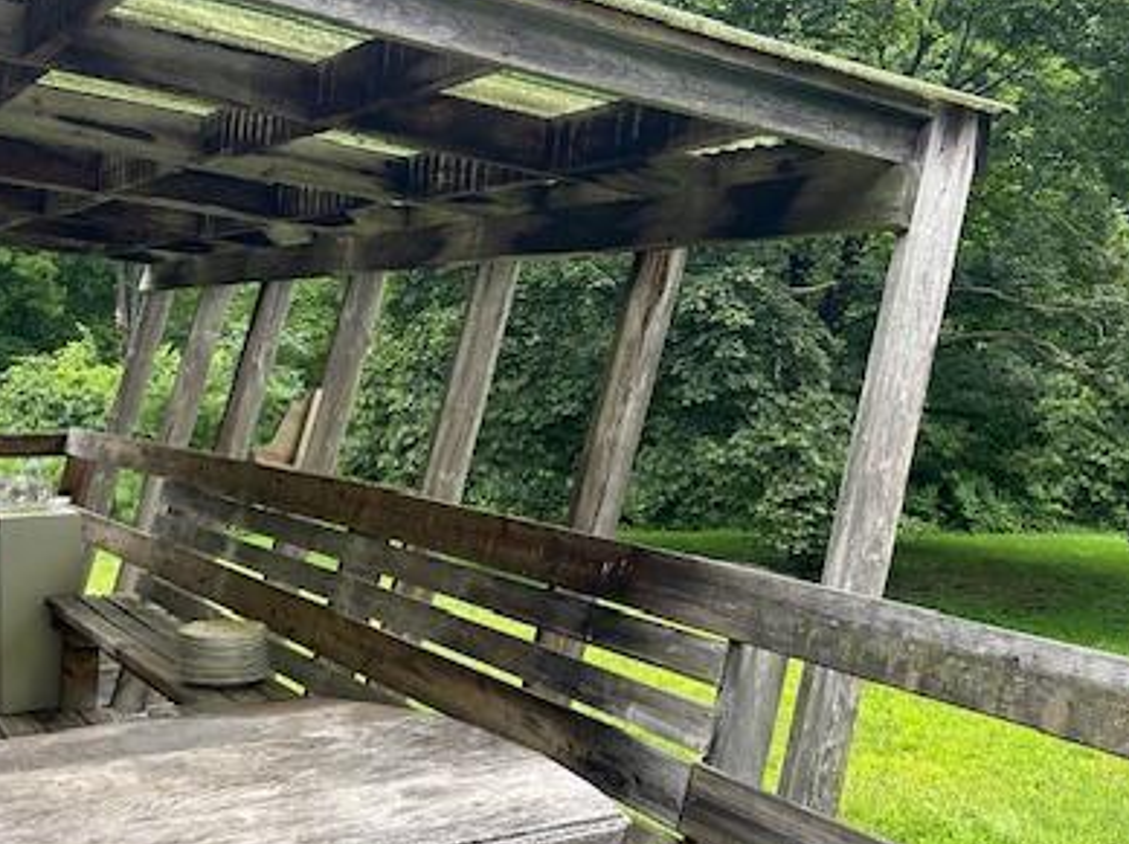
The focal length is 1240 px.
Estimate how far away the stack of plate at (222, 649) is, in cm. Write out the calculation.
Edges: (173, 653), (270, 653)
Real size ≈ 24.8 cm
Size in pixels = 270 − 173 = 97 px
Distance = focal length × real size ÷ size in pixels = 1240 × 24.8 ÷ 97 = 317.0 cm
